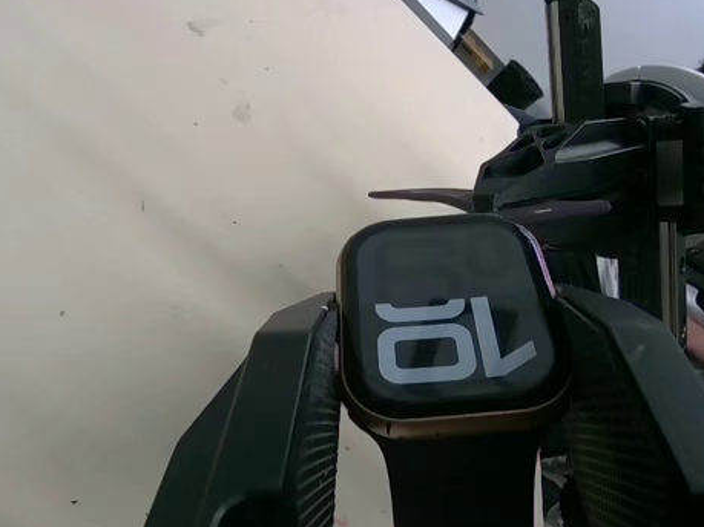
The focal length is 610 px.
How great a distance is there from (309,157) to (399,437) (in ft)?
0.750

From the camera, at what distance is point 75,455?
0.481 feet

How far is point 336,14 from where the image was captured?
18.03 inches

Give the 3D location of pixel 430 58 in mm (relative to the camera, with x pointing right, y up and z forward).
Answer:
(73, 196, 576)

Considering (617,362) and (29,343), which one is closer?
(617,362)

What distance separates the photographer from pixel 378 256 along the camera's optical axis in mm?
103

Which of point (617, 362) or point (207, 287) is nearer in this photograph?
point (617, 362)

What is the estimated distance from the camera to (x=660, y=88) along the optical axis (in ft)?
0.577

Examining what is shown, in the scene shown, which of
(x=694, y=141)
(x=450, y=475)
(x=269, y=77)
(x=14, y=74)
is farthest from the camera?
(x=269, y=77)

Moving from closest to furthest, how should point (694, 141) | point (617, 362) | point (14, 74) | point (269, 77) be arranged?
point (617, 362)
point (694, 141)
point (14, 74)
point (269, 77)

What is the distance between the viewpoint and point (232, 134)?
0.879 ft

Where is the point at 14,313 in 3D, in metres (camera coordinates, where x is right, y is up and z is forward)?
(-0.085, -0.012, 0.158)

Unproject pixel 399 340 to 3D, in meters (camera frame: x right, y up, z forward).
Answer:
(0.007, -0.012, 0.091)

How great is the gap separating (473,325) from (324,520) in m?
0.035

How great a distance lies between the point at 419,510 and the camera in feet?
0.303

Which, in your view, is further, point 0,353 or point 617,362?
point 0,353

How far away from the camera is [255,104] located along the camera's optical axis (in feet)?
0.969

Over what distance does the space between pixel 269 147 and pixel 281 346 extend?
214mm

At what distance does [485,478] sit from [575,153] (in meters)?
0.088

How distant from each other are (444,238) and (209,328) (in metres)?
0.112

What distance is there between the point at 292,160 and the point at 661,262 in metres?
0.177

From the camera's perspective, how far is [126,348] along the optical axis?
0.172 meters

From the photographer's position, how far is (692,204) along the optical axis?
15.4 centimetres
